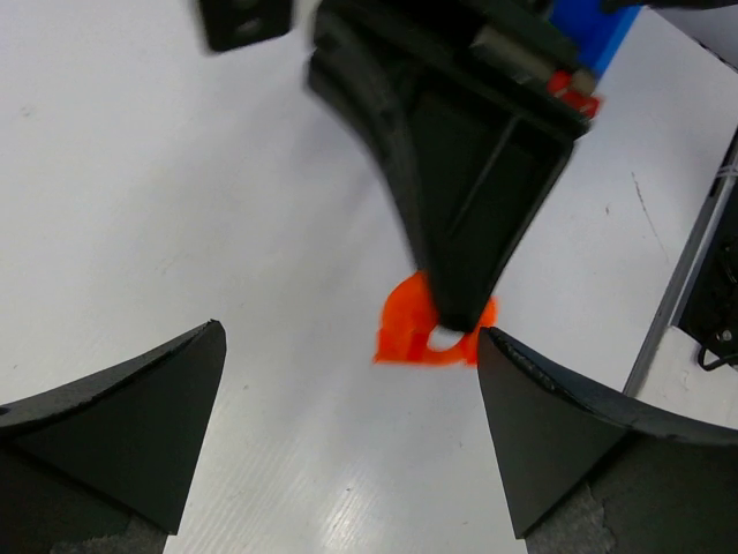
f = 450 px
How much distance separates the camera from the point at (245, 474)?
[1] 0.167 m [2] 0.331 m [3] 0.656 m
[2]
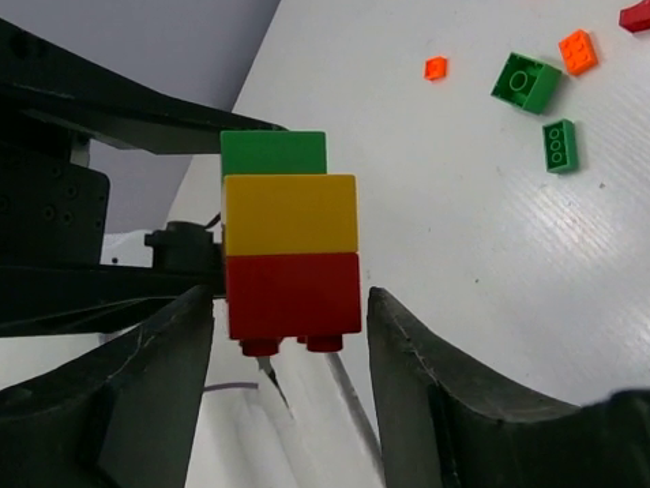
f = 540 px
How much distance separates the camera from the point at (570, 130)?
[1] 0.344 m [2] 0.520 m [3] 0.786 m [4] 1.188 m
[1]
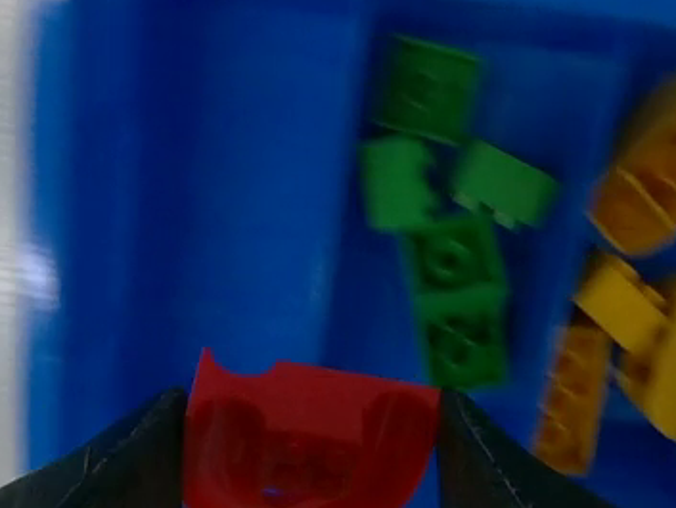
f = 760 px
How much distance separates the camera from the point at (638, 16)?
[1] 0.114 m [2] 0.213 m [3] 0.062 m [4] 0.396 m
[2]
